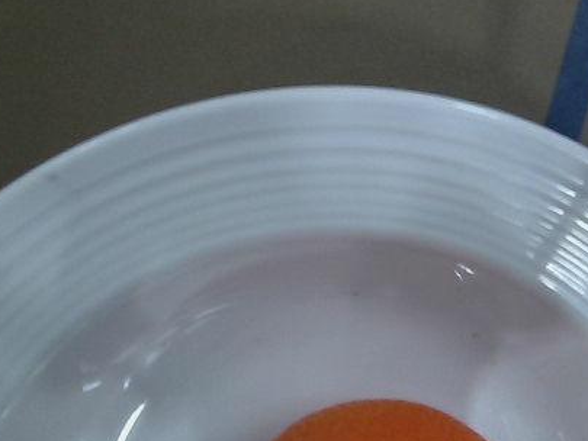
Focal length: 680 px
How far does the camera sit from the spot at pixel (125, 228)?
Roughly 0.131 m.
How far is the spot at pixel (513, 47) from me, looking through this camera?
Roughly 0.160 m.
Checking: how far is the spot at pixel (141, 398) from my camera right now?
Roughly 0.153 m.
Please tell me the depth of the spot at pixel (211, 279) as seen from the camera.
Roughly 0.140 m.
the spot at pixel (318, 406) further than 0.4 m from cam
No.
